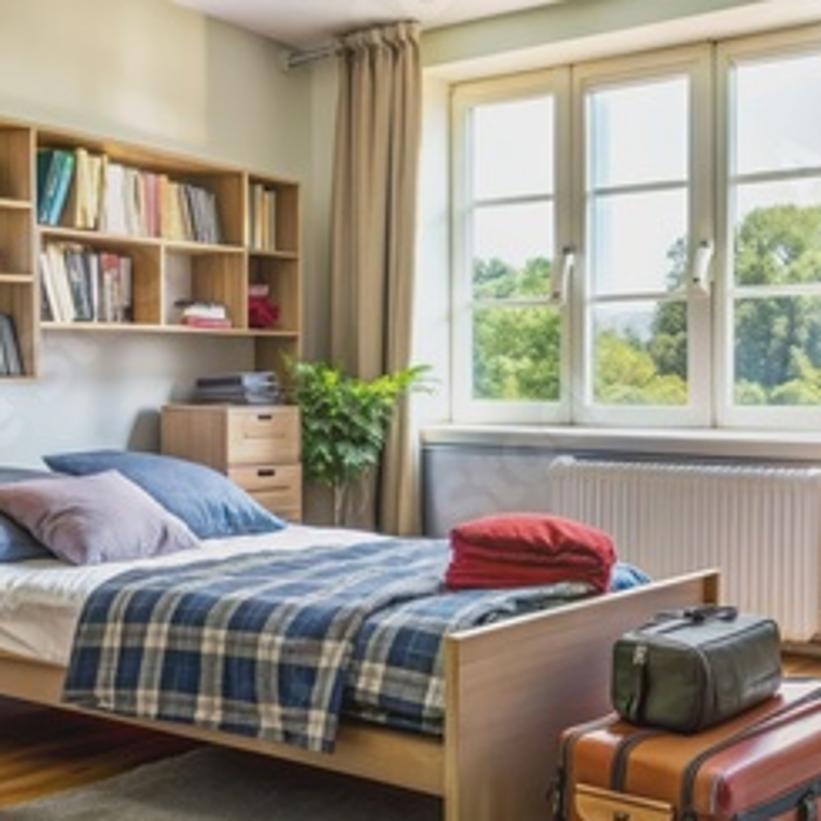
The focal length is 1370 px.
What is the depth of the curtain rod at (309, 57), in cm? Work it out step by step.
Edge pixels: (284, 61), (339, 50)
Physical size ≈ 23.0 cm
Size in pixels = √((339 − 284)² + (61 − 50)²) = 56 px
Distance from the camera = focal length × physical size / size in pixels = 1370 × 23.0 / 56 = 562.7 cm
